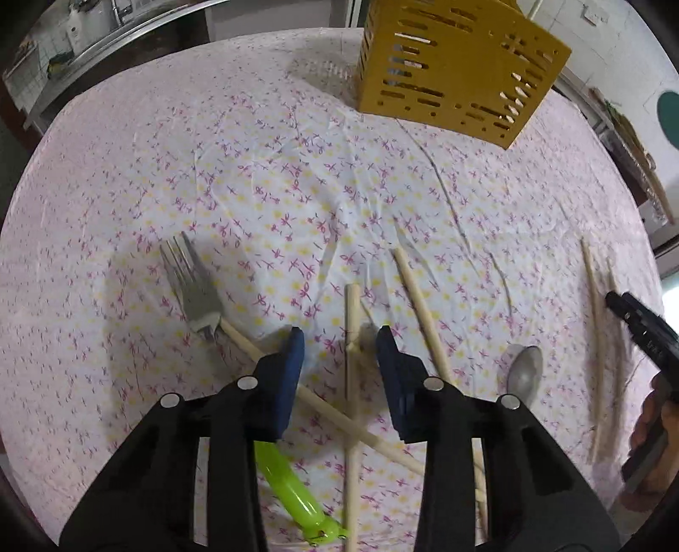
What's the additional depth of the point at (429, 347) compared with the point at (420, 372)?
4.3 cm
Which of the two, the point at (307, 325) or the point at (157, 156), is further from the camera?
the point at (157, 156)
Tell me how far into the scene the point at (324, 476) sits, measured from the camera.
10.1 cm
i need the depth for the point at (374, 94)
16.7 cm
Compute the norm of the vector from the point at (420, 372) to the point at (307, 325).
6.0 cm
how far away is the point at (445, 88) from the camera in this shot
15.4 cm
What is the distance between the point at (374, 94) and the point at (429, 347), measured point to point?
18.1 cm
